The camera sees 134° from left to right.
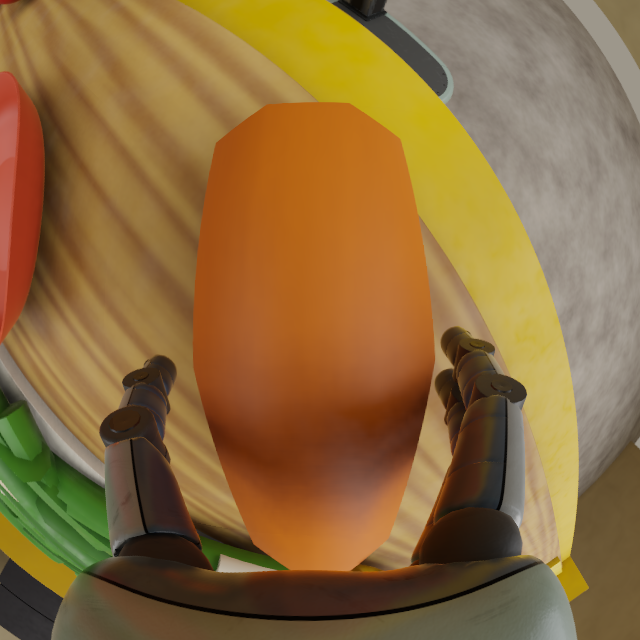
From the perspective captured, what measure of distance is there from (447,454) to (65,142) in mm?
444

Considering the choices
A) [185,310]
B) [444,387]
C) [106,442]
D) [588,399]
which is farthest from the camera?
[588,399]

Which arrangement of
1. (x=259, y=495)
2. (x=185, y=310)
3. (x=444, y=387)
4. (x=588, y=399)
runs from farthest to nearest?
(x=588, y=399) > (x=185, y=310) > (x=444, y=387) > (x=259, y=495)

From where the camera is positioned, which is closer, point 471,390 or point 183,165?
point 471,390

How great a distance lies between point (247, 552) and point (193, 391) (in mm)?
233

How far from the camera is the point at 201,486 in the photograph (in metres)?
0.227

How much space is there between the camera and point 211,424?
0.080m

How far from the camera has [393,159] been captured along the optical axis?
0.267 ft

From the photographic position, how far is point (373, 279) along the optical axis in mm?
64

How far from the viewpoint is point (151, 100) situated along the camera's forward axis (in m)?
0.122

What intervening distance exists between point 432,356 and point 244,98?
0.586ft

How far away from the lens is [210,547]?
0.221 metres

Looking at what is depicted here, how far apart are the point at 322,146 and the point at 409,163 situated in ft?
0.564

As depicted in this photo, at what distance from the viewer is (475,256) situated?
0.742 feet

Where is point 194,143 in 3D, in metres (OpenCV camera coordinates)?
(-0.080, -0.112, 0.136)

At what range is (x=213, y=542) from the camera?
0.232m

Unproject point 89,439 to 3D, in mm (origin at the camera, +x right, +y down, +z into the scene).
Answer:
(-257, 133, 209)

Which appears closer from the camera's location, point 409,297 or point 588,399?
point 409,297

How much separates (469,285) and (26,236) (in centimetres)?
36.7

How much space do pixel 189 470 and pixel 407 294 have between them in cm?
26.1

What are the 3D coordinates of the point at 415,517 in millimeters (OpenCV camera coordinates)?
(116, 241, 260)

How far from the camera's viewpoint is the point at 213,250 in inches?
2.94

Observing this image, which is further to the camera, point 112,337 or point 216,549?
point 216,549
